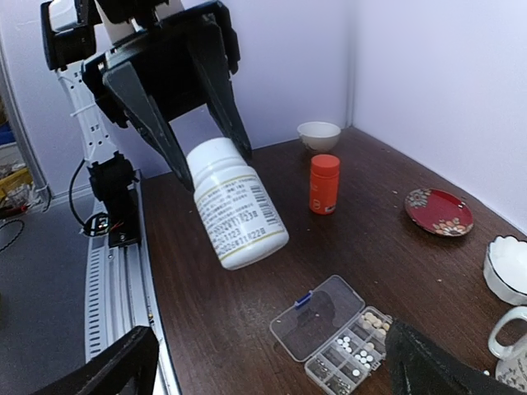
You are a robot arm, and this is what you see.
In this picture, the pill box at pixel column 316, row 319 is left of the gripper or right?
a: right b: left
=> a: right
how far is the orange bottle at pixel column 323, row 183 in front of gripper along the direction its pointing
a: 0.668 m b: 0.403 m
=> b: 0.403 m
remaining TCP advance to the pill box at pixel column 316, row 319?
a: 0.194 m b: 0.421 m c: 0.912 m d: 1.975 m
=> a: 0.194 m
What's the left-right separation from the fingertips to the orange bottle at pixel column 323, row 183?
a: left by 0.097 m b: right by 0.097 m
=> b: right by 0.097 m
